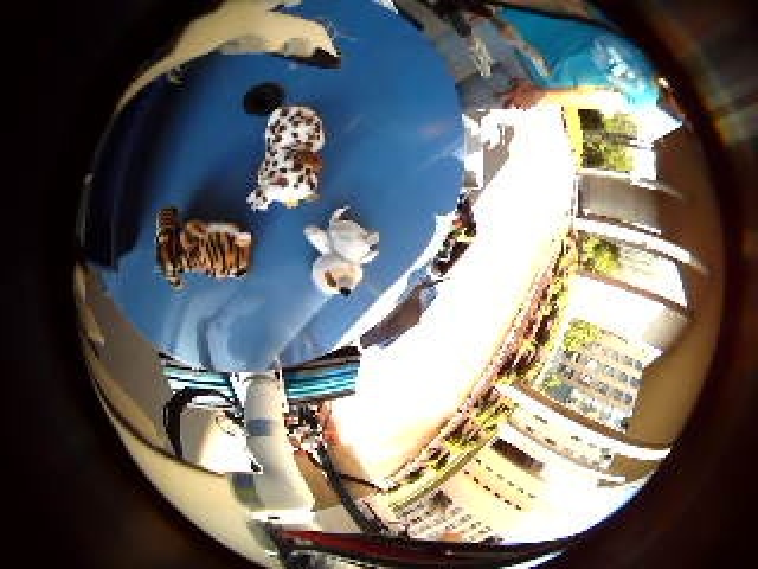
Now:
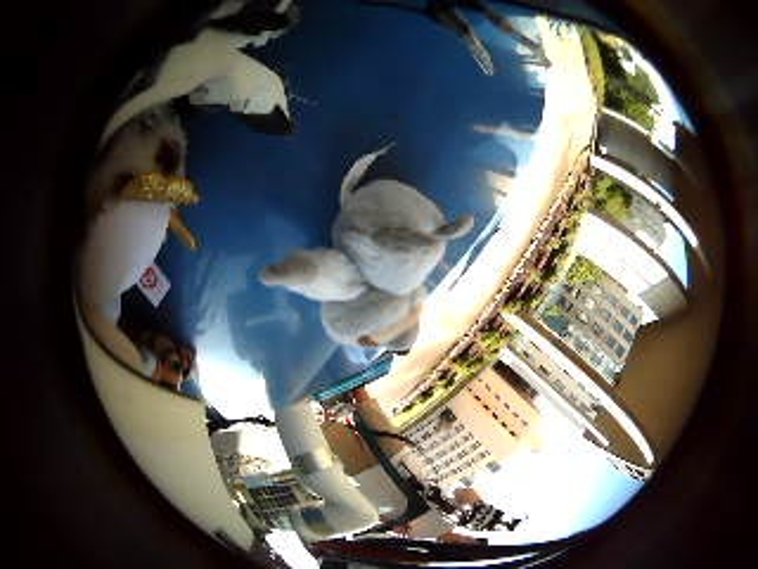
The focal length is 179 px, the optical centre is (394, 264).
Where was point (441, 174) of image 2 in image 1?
[377, 227]
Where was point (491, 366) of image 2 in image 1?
[490, 445]
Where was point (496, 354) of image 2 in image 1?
[494, 431]
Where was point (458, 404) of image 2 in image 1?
[453, 487]
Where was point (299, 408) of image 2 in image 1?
[271, 392]
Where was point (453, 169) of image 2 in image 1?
[384, 225]
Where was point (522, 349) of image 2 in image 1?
[524, 424]
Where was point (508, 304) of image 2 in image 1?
[502, 376]
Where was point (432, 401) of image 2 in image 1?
[423, 483]
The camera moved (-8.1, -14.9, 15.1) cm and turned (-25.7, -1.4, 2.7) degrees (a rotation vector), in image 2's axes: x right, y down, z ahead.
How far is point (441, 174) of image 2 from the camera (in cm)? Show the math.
In image 1: (377, 227)
Lens distortion: too large to triangulate
Depth by eye ~ 15.7 cm
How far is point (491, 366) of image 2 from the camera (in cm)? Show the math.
In image 1: (490, 445)
Lens distortion: too large to triangulate
Depth by eye ~ 485.2 cm
